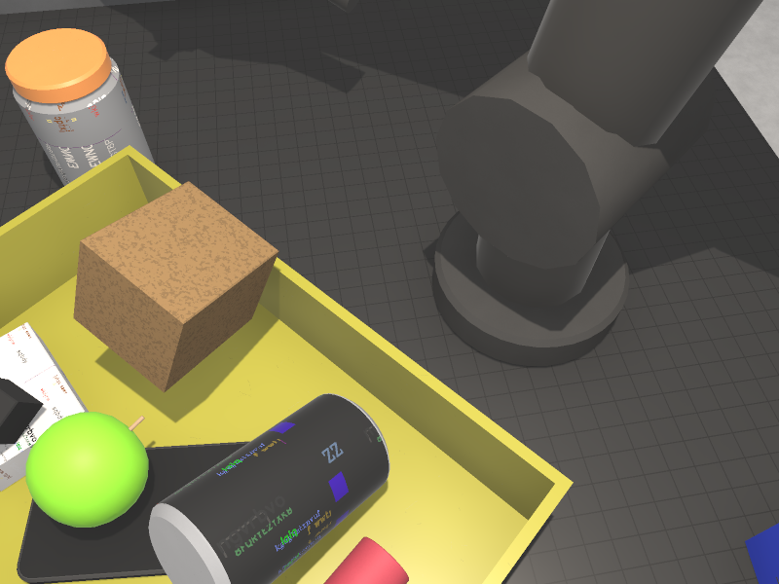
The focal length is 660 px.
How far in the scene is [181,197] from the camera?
1.293ft

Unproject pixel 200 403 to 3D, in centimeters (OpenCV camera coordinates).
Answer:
(-12.8, 7.6, 44.8)

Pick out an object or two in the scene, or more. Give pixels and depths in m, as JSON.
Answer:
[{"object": "box", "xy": [170, 282], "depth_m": 0.352}]

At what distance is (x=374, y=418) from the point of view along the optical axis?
0.44 metres

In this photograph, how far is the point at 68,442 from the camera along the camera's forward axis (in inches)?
13.87

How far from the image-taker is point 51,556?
38.4cm

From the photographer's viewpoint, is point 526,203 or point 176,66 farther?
point 176,66

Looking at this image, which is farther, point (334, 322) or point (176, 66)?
point (176, 66)

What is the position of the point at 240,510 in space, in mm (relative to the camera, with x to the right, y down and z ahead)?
(-72, 105, 317)

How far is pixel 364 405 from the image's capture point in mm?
449

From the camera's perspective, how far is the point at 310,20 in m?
0.70

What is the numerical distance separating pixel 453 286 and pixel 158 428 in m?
0.22

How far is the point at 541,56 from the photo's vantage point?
32.2cm

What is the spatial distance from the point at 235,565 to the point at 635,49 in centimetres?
29.0

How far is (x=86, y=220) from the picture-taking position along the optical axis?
19.02 inches

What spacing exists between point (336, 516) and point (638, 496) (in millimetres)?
198

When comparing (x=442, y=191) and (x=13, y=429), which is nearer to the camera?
(x=13, y=429)

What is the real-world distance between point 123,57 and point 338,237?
0.32 metres
